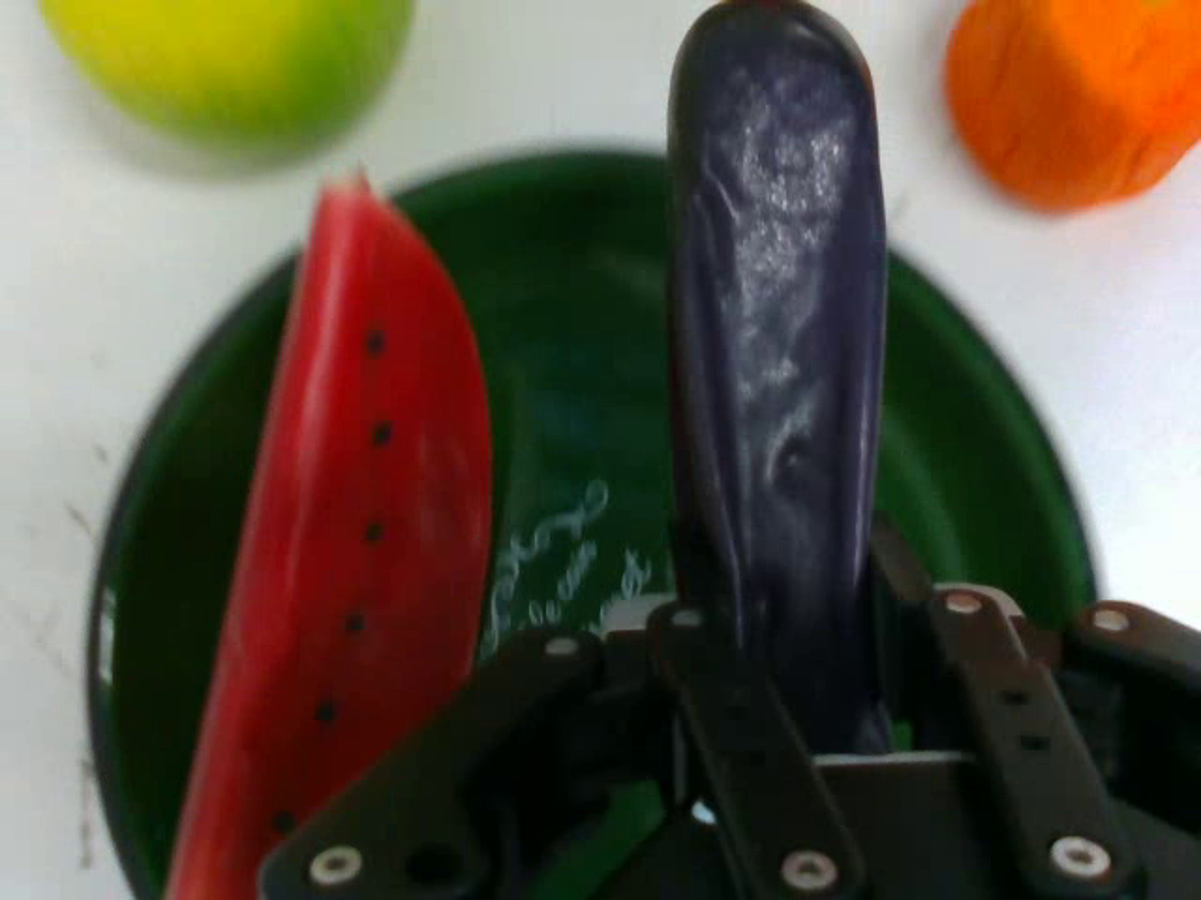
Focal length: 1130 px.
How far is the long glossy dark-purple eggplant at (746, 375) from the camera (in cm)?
17.3
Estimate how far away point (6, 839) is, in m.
0.272
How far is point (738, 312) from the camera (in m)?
0.173
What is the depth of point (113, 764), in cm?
24.4
